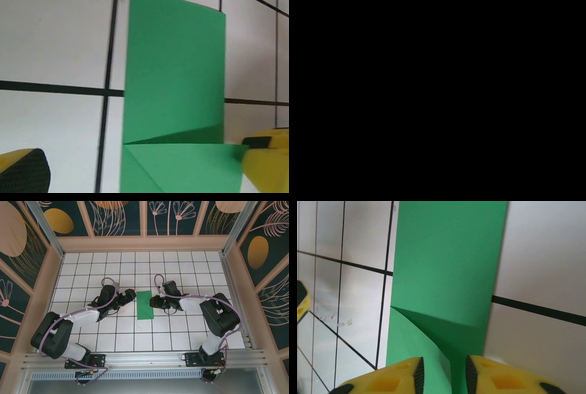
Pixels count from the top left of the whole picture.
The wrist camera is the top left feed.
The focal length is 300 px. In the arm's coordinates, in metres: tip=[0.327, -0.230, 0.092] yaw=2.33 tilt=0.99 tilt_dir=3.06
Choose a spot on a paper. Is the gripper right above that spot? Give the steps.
Paper: at (175, 67)
Where the gripper would land: (66, 138)
Offset right in the image ≈ 0.075 m
Offset up in the image ≈ 0.039 m
Image right, in the arm's axes = (cos(yaw), sin(yaw)) = (cos(2.33), sin(2.33)) = (-0.688, 0.725)
Image up, in the arm's axes = (-sin(yaw), cos(yaw)) = (-0.725, -0.688)
Move = offset right · image right + offset up · image up = 0.075 · (-0.688, 0.725) + 0.039 · (-0.725, -0.688) = (-0.080, 0.028) m
Goal = tip + move = (0.327, -0.230) + (-0.080, 0.028) = (0.247, -0.202) m
Distance to move = √((-0.080)² + 0.028²) = 0.085 m
Lined up (within 0.02 m)? 0.085 ≥ 0.02, so no
